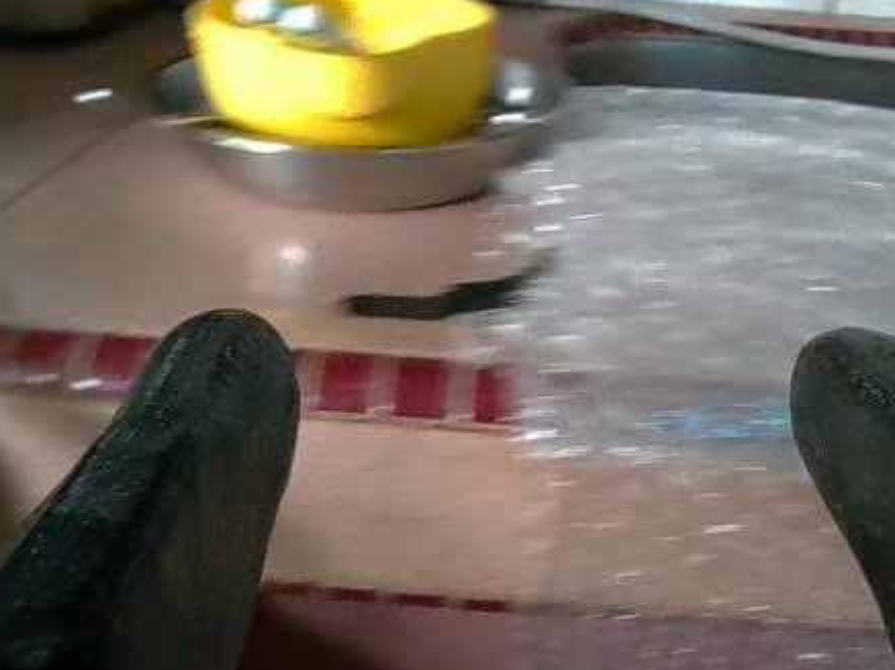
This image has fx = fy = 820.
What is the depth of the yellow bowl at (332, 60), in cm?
29.1
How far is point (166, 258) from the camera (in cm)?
25.3
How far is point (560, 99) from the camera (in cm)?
32.0
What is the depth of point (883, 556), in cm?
8.5
